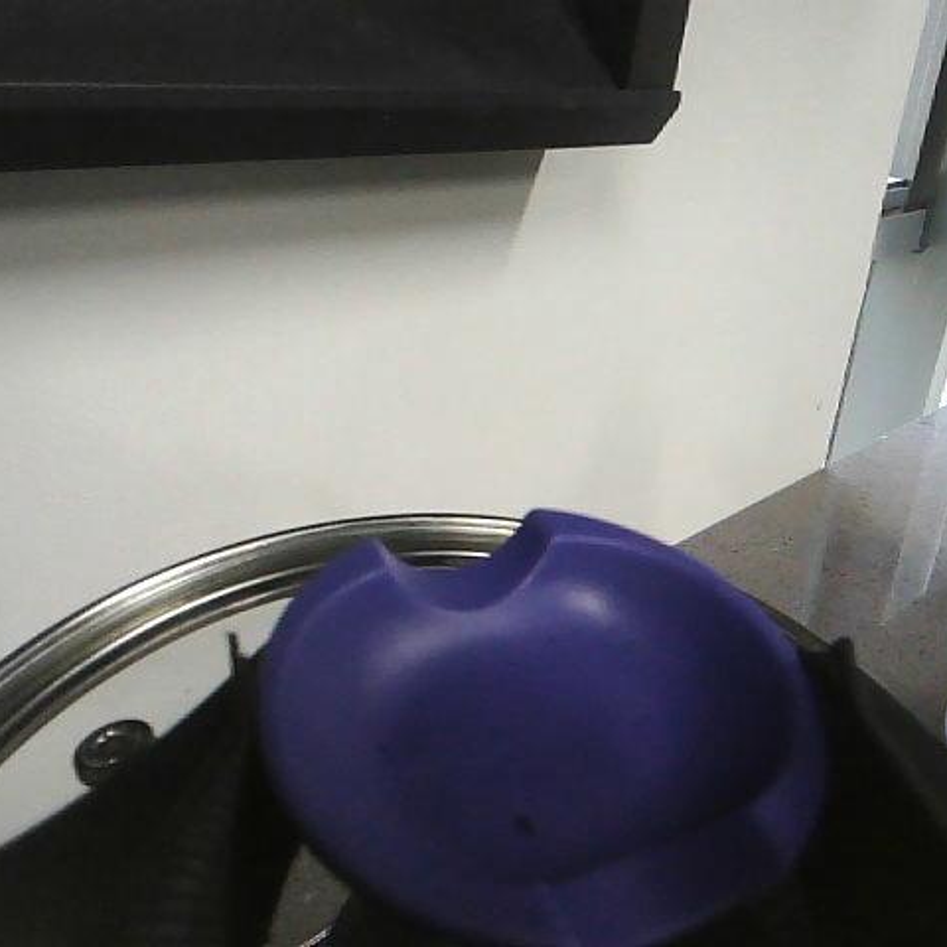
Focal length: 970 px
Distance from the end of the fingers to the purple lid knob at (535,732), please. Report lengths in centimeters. about 1.5 centimeters
